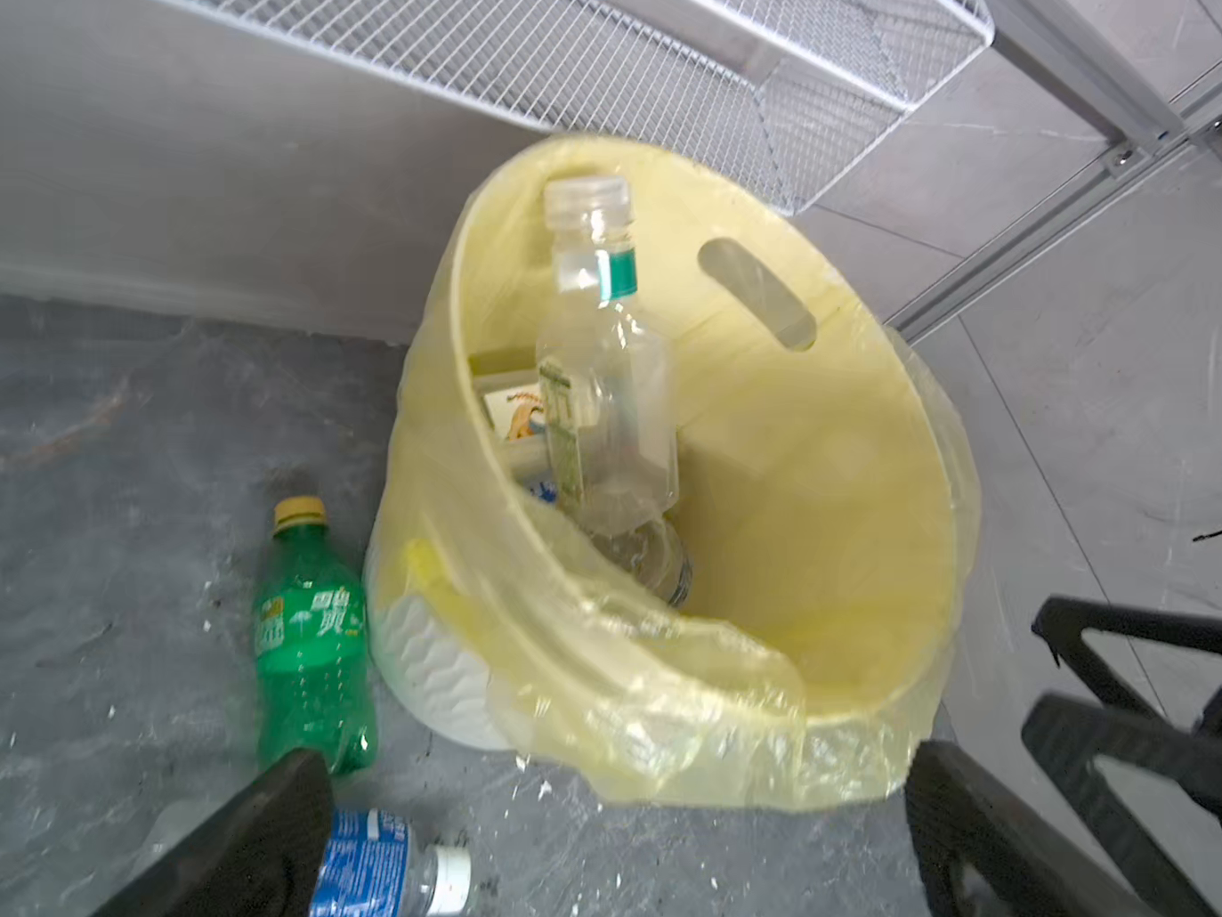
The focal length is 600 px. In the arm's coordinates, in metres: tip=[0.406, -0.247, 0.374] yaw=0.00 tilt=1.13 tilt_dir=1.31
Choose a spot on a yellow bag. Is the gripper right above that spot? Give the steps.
Yellow bag: pixel (762, 699)
Spot straight below the gripper: (325, 862)
Error right in the image: about 0.077 m
Error up in the image: about 0.031 m
Image right, in the arm's axes = (cos(yaw), sin(yaw)) = (cos(0.00), sin(0.00)) = (1.000, 0.000)
Image up, in the arm's axes = (-sin(yaw), cos(yaw)) = (0.000, 1.000)
Move = error right * image right + error up * image up = 0.077 * (1.000, 0.000) + 0.031 * (0.000, 1.000) = (0.077, 0.031) m
New position = tip + move = (0.406, -0.247) + (0.077, 0.031) = (0.483, -0.216) m
Length of the move = sqrt(0.077^2 + 0.031^2) = 0.083 m
Lined up (within 0.02 m)? 0.083 >= 0.02, so no
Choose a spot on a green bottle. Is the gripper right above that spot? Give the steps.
Green bottle: pixel (311, 610)
Spot straight below the gripper: (325, 862)
Error right in the image: about -0.044 m
Error up in the image: about 0.114 m
Image right, in the arm's axes = (cos(yaw), sin(yaw)) = (cos(0.00), sin(0.00)) = (1.000, 0.000)
Image up, in the arm's axes = (-sin(yaw), cos(yaw)) = (0.000, 1.000)
Move = error right * image right + error up * image up = -0.044 * (1.000, 0.000) + 0.114 * (0.000, 1.000) = (-0.044, 0.114) m
New position = tip + move = (0.406, -0.247) + (-0.044, 0.114) = (0.362, -0.133) m
Length of the move = sqrt((-0.044)^2 + 0.114^2) = 0.122 m
Lined up (within 0.02 m)? 0.122 >= 0.02, so no
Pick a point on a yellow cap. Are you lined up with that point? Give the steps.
Yellow cap: pixel (299, 509)
Spot straight below the gripper: (325, 862)
Error right in the image: about -0.067 m
Error up in the image: about 0.179 m
Image right, in the arm's axes = (cos(yaw), sin(yaw)) = (cos(0.00), sin(0.00)) = (1.000, 0.000)
Image up, in the arm's axes = (-sin(yaw), cos(yaw)) = (0.000, 1.000)
Move = error right * image right + error up * image up = -0.067 * (1.000, 0.000) + 0.179 * (0.000, 1.000) = (-0.067, 0.179) m
New position = tip + move = (0.406, -0.247) + (-0.067, 0.179) = (0.339, -0.068) m
Length of the move = sqrt((-0.067)^2 + 0.179^2) = 0.191 m
Lined up (within 0.02 m)? 0.191 >= 0.02, so no
